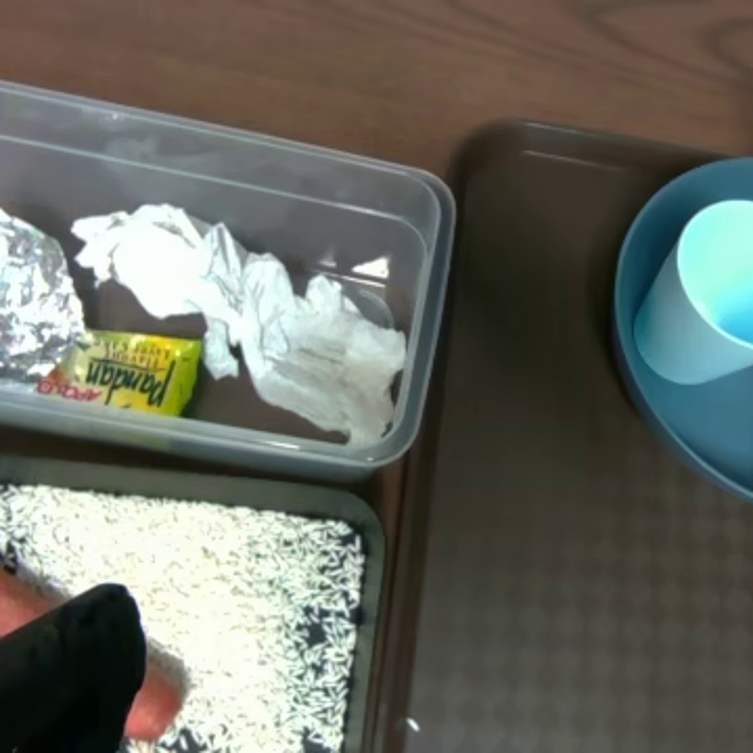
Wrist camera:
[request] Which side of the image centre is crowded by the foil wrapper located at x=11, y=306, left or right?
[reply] left
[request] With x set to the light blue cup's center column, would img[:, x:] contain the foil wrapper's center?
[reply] no
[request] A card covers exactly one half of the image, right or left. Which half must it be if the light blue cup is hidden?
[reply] right
